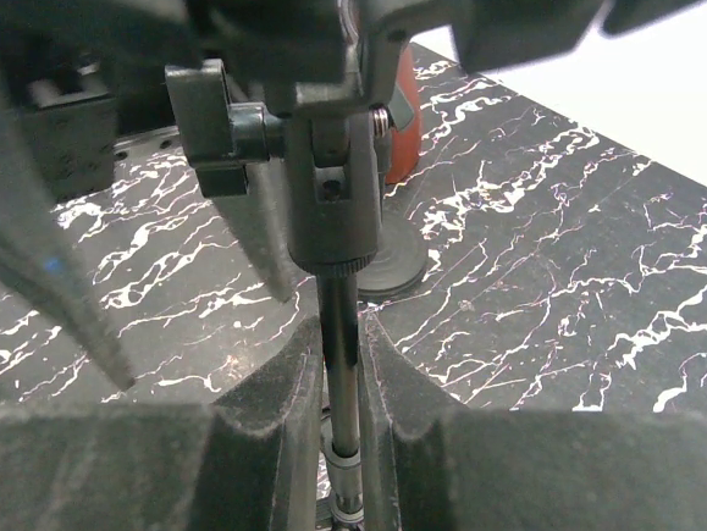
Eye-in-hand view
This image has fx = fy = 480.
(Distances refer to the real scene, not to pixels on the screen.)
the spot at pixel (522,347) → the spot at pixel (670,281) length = 17.4 cm.
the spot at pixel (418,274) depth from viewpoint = 45.1 cm.
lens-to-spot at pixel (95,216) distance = 51.1 cm.
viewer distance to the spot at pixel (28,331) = 41.7 cm.
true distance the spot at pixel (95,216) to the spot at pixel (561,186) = 51.8 cm.
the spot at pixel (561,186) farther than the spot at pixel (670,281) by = 9.0 cm.
